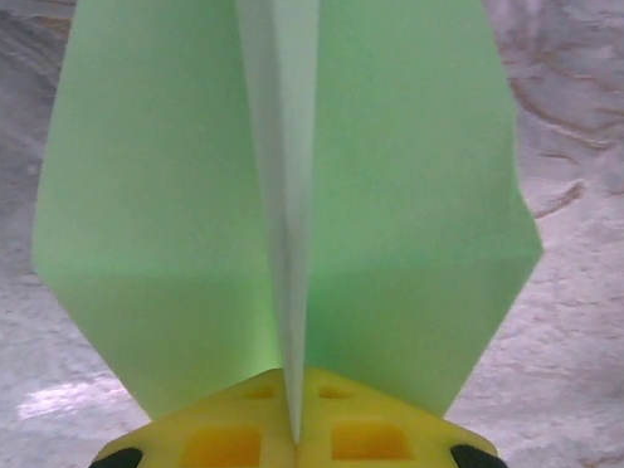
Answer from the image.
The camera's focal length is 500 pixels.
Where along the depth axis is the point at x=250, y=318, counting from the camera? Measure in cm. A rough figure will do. I'd estimate 10 cm.
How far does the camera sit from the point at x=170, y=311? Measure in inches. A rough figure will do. I'd say 4 in.
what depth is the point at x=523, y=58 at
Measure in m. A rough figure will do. The point at x=523, y=58 sits about 0.17 m away.
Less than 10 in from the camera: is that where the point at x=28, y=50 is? yes
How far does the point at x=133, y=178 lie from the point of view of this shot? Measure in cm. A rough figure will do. The depth is 10 cm.
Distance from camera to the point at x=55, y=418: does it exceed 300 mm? no
